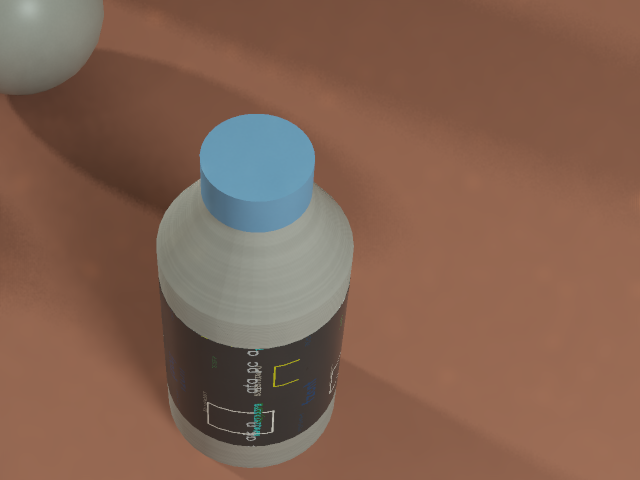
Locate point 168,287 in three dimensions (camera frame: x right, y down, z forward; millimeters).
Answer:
(-42, 13, 352)

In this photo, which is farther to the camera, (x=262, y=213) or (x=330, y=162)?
(x=330, y=162)

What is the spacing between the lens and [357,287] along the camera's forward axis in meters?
0.456

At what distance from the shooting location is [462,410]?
428 mm

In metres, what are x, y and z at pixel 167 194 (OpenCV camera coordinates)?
(-0.057, -0.017, 0.477)

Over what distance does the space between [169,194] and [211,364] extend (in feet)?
0.416

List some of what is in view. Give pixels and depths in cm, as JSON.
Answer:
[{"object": "bottle", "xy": [253, 295], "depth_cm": 34.0}]

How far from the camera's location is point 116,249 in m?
0.460

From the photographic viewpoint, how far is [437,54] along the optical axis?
1.735ft

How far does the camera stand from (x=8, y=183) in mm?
476

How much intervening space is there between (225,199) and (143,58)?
21.0 centimetres

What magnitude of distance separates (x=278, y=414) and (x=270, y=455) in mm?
26

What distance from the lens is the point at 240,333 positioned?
0.347 m

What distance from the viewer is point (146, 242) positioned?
46.3cm

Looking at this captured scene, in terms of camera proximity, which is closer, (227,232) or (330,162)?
(227,232)

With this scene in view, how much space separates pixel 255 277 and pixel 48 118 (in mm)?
190

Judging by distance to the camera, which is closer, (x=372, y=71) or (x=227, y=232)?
(x=227, y=232)

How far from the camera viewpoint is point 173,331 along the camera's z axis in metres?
0.368
